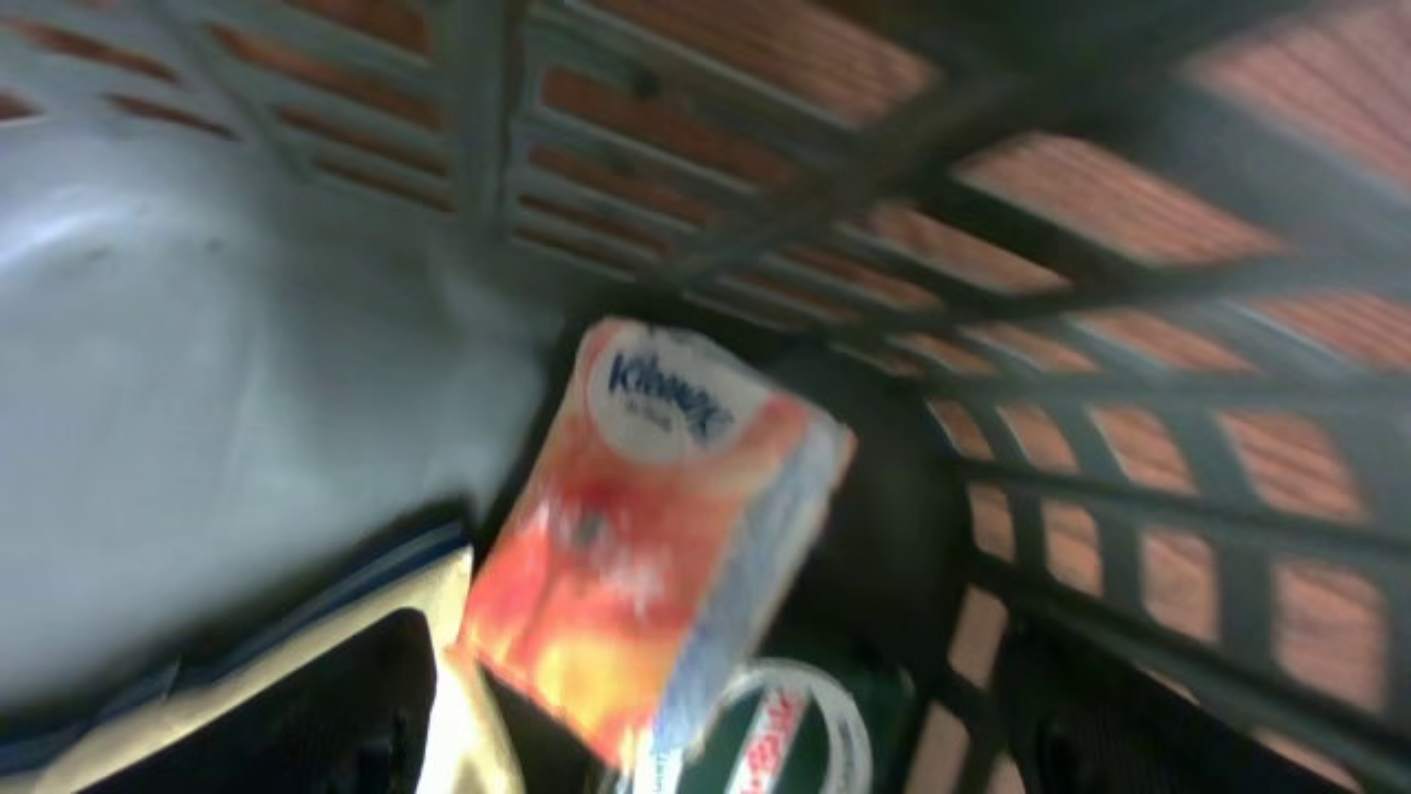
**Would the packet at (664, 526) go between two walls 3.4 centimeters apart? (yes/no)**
No

